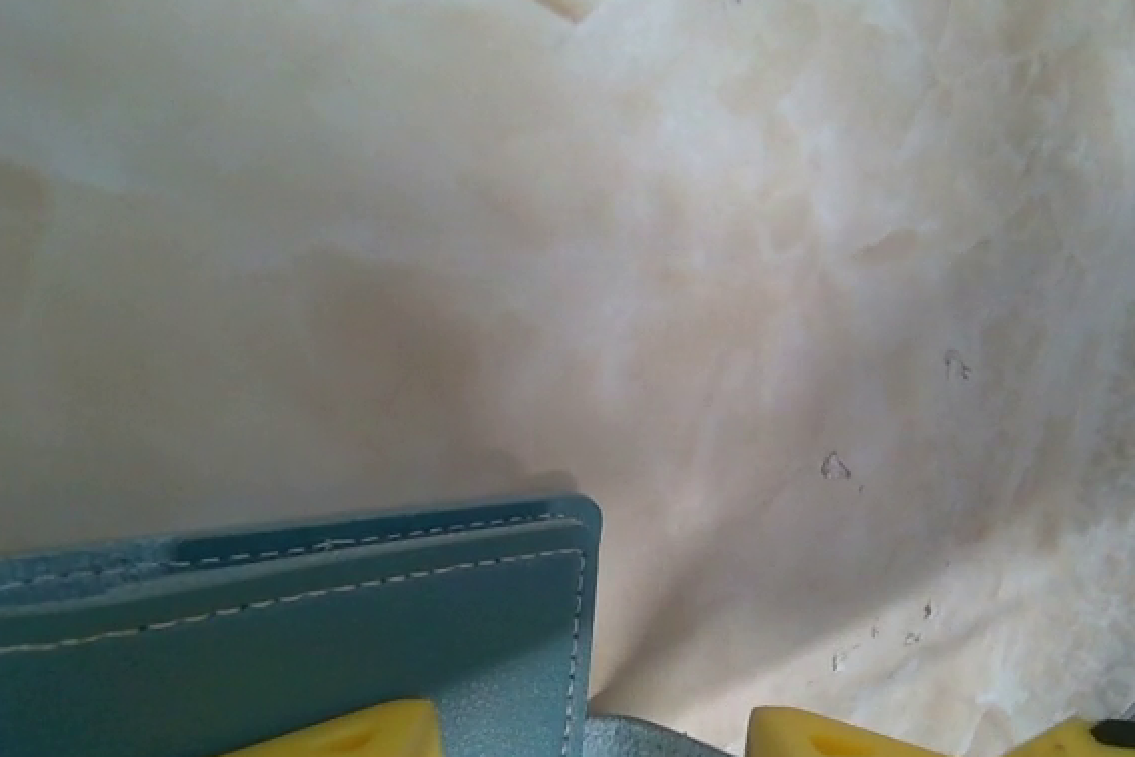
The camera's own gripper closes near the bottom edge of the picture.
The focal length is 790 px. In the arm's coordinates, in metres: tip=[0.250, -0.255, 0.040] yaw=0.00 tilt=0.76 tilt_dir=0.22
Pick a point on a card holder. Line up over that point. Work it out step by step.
Card holder: at (259, 637)
Going straight down, the gripper lands at: (518, 689)
Gap right in the image ~ -0.032 m
Gap up in the image ~ 0.020 m
Image right, in the arm's axes = (cos(yaw), sin(yaw)) = (cos(0.00), sin(0.00)) = (1.000, 0.000)
Image up, in the arm's axes = (-sin(yaw), cos(yaw)) = (0.000, 1.000)
Move = gap right * image right + gap up * image up = -0.032 * (1.000, 0.000) + 0.020 * (0.000, 1.000) = (-0.032, 0.020) m
New position = tip + move = (0.250, -0.255) + (-0.032, 0.020) = (0.218, -0.235) m
Distance to move = sqrt((-0.032)**2 + 0.020**2) = 0.038 m
Already lined up (within 0.02 m)? 0.038 >= 0.02, so no
